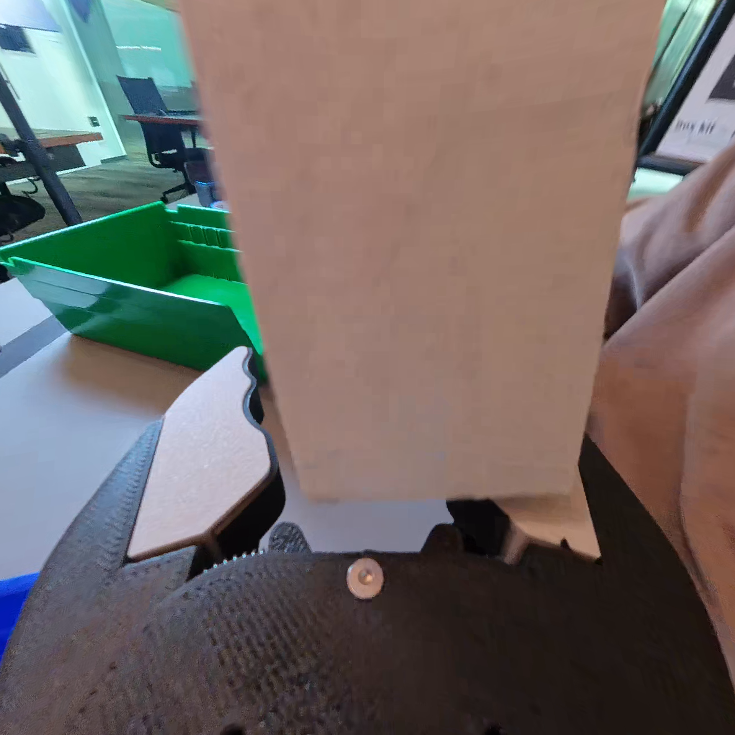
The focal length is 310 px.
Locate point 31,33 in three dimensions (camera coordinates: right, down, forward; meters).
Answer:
(-3.958, -3.940, 3.633)

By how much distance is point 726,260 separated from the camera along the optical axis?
0.208 metres

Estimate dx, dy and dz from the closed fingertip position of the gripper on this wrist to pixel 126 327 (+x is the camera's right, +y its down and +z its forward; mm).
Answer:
(-246, -31, 171)

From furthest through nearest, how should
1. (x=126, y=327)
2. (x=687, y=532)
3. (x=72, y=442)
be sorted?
(x=126, y=327) → (x=72, y=442) → (x=687, y=532)

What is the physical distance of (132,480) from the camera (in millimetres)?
69

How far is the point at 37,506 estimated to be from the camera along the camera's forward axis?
0.725 ft

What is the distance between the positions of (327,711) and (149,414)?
0.316 metres

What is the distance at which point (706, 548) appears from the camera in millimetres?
171

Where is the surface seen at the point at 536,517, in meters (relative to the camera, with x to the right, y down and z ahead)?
(0.035, 0.031, 0.063)

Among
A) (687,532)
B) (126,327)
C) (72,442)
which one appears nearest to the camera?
(687,532)

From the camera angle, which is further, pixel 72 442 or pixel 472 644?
pixel 72 442

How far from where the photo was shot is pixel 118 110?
4.648 meters

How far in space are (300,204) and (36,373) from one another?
44.1cm

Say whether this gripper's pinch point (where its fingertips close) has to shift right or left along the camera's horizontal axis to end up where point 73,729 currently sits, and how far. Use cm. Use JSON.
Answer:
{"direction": "left", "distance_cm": 3.4}

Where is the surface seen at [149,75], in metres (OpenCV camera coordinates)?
(-3.082, -4.134, 4.367)

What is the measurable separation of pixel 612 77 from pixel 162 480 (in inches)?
3.84

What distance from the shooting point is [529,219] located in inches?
1.51

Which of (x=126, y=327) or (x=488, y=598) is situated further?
(x=126, y=327)

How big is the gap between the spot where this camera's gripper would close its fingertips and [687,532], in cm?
21.8

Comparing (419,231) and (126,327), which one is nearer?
(419,231)

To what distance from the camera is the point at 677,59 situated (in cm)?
60.5

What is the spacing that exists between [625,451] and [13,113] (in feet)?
3.123

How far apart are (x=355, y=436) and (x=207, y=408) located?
2.08 inches

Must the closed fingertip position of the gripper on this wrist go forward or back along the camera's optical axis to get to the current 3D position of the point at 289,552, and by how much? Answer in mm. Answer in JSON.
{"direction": "back", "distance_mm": 91}

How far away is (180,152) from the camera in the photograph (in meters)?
2.780

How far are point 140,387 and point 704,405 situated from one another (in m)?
0.453

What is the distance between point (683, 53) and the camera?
1.943ft
